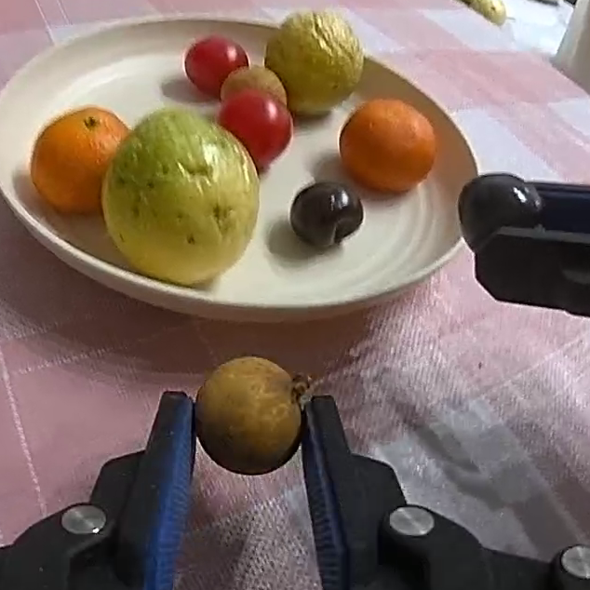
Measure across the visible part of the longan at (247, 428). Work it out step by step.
Physical size ≈ 2.5 cm
Opposite edges: (242, 475), (255, 356)
Size in pixels = √((255 − 242)² + (475 − 356)²) = 120 px
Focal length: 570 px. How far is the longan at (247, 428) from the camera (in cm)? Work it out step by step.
Distance = focal length × physical size ÷ size in pixels = 570 × 2.5 ÷ 120 = 11.9 cm
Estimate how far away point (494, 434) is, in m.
0.160
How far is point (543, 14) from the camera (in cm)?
86.7
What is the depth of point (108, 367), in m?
0.160
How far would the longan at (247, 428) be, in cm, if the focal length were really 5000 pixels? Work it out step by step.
Distance = focal length × physical size ÷ size in pixels = 5000 × 2.5 ÷ 120 = 104.2 cm
